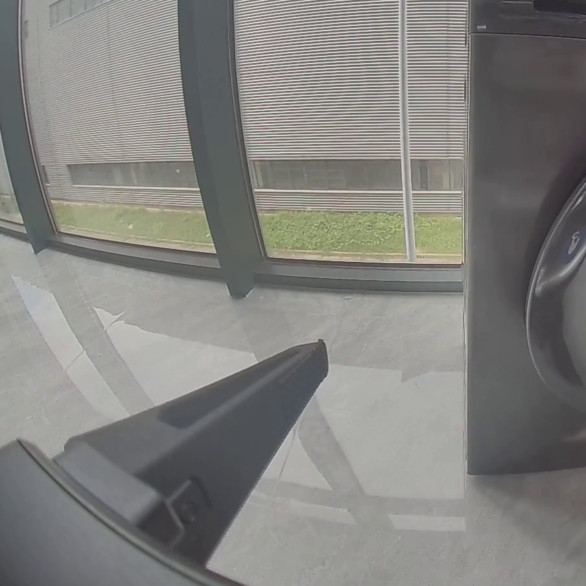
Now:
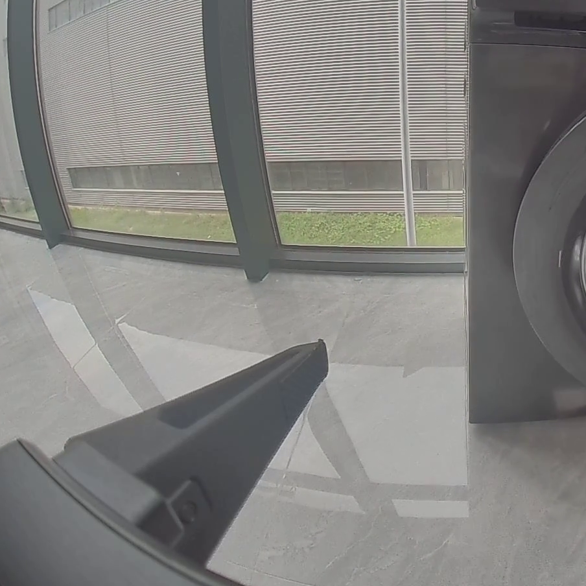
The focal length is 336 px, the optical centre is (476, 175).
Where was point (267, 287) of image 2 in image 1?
[251, 304]
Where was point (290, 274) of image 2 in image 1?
[275, 290]
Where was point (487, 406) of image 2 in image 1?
[488, 450]
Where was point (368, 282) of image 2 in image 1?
[359, 302]
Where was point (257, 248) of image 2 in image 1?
[239, 261]
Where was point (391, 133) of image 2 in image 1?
[390, 132]
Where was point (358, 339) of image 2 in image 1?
[347, 369]
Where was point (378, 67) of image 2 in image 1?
[377, 65]
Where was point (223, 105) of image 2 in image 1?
[200, 108]
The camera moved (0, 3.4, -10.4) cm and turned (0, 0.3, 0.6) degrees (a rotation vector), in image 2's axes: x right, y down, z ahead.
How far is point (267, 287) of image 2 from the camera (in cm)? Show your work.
Same point in image 1: (251, 304)
Lens distortion: too large to triangulate
Estimated depth ≈ 100.4 cm
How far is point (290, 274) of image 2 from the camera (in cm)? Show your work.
Same point in image 1: (275, 290)
Lens distortion: too large to triangulate
Estimated depth ≈ 109.0 cm
